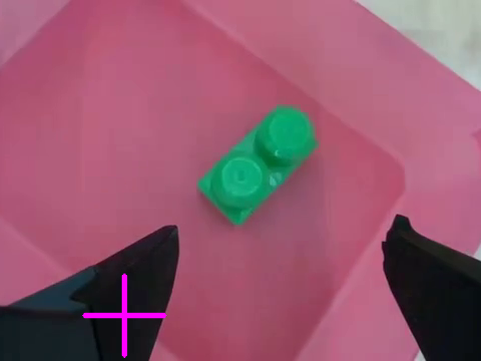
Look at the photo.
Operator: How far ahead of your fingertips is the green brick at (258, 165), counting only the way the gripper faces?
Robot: 47 mm.
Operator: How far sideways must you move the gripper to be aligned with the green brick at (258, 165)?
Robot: Left: 5 mm.
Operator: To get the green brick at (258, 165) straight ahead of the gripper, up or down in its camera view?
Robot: Up.
